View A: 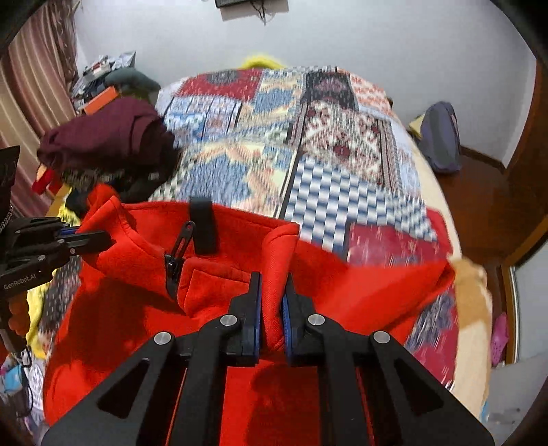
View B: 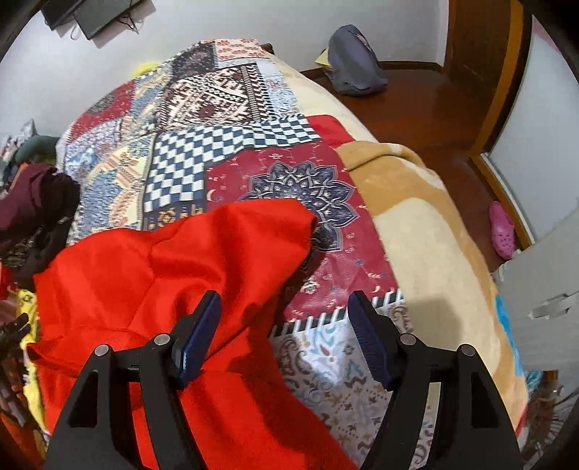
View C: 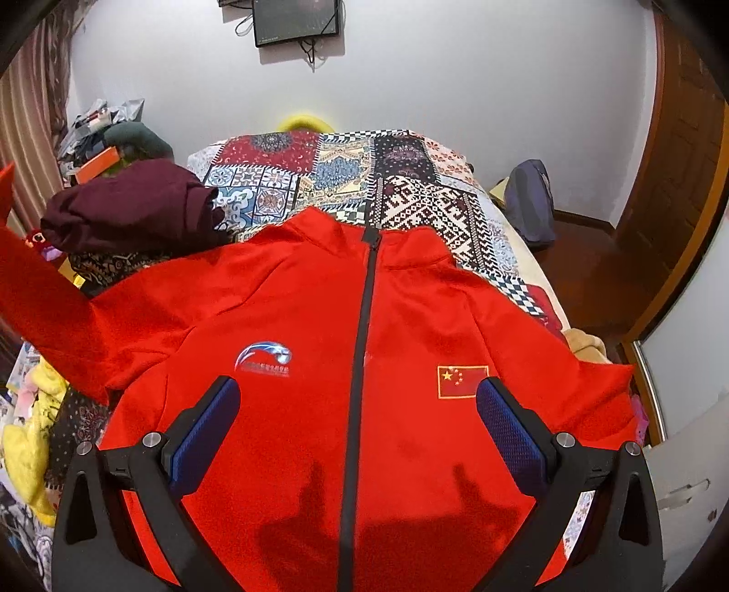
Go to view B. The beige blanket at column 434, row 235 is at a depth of 16 centimeters.
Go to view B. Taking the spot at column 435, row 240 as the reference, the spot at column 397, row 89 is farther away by 85 centimeters.
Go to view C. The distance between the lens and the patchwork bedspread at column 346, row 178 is 56 centimeters.
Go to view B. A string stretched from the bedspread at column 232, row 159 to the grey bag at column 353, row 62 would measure 117 centimeters.
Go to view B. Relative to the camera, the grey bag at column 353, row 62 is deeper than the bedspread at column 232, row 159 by 63 centimeters.
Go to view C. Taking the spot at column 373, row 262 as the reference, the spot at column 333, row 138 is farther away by 32 centimeters.
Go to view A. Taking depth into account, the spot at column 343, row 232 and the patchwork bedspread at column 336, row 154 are 19 centimeters apart.
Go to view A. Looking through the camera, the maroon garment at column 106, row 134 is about 25 centimeters away.
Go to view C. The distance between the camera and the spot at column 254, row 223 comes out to 54 centimeters.
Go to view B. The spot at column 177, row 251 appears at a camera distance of 16 centimeters.
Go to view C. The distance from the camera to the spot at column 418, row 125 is 117 centimeters.
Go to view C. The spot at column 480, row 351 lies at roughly 28 centimeters from the camera.
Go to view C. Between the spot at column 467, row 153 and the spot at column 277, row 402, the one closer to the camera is the spot at column 277, row 402.
